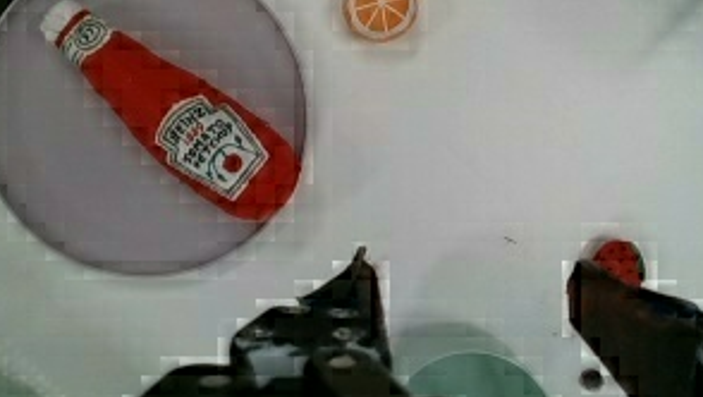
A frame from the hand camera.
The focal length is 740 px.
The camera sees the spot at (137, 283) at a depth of 54.6 centimeters.
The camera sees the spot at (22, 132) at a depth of 53.0 centimeters.
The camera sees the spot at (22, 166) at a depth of 53.3 centimeters.
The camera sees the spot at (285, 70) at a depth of 53.3 centimeters.
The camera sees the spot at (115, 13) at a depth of 52.2 centimeters.
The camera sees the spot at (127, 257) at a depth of 54.2 centimeters.
